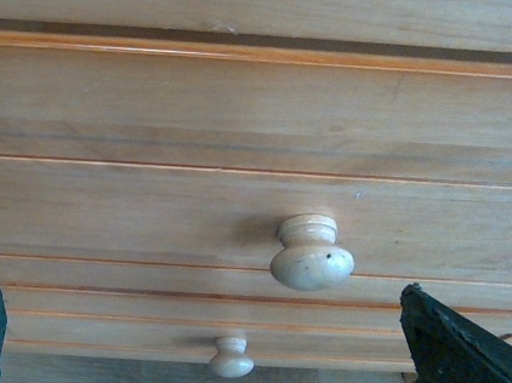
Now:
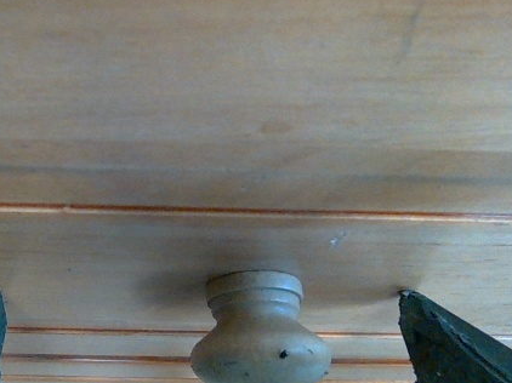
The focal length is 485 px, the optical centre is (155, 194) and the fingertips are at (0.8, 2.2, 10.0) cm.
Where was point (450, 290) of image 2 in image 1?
[428, 234]
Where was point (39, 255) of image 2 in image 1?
[189, 198]
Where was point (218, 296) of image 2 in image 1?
[287, 229]
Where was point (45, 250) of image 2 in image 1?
[194, 195]
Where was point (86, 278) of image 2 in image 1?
[208, 216]
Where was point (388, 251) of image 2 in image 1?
[388, 202]
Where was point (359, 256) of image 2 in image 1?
[371, 205]
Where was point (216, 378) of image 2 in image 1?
[287, 272]
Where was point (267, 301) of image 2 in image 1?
[317, 231]
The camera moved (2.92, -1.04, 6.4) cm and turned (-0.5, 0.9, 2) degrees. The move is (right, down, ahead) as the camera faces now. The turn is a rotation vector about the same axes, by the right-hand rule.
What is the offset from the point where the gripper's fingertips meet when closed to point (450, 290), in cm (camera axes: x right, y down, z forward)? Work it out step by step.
Match in image 1: (428, 234)
Lens distortion: small
Without the rotation = (428, 234) rotated by (0.5, -0.9, -2) degrees = (419, 220)
Disparity in y = 220 − 290 = -70 px
Pixels from centre = 220 − 194 = 26 px
Depth = (focal length × move down − pixels from centre × move ahead) ÷ disparity = (485 × (-1.04) − 26 × 6.4) ÷ (-70) = (-504.4 − 166.4) ÷ (-70) = -670.8 ÷ (-70) = 9.6 cm
Right of the camera = (x − centre x) × depth ÷ focal length = (450 − 155) × 9.6 ÷ 485 = 5.8 cm
Down from the camera = (y − centre y) × depth ÷ focal length = (290 − 194) × 9.6 ÷ 485 = 1.9 cm
Offset = (right, down, depth) − fingertips = (5.8, 1.9, 9.6) − (0.8, 2.2, 10.0) = (5.0, -0.3, -0.4) cm
Between the fingers? no
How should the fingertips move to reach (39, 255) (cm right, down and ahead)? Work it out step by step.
Match in image 1: (189, 198)
Lens distortion: small
Without the rotation = (189, 198) rotated by (0.5, -0.9, -2) degrees = (181, 193)
Disparity in x = 181 − 39 = 142 px
Pixels from centre = 181 − 155 = 26 px
Depth = (focal length × move right − pixels from centre × move ahead) ÷ disparity = (485 × 2.92 − 26 × 6.4) ÷ 142 = (1416.2 − 166.4) ÷ 142 = 1249.8 ÷ 142 = 8.8 cm
Right of the camera = (x − centre x) × depth ÷ focal length = (39 − 155) × 8.8 ÷ 485 = -2.1 cm
Down from the camera = (y − centre y) × depth ÷ focal length = (255 − 194) × 8.8 ÷ 485 = 1.1 cm
Offset = (right, down, depth) − fingertips = (-2.1, 1.1, 8.8) − (0.8, 2.2, 10.0) = (-2.9, -1.1, -1.2) cm
Between the fingers? maybe
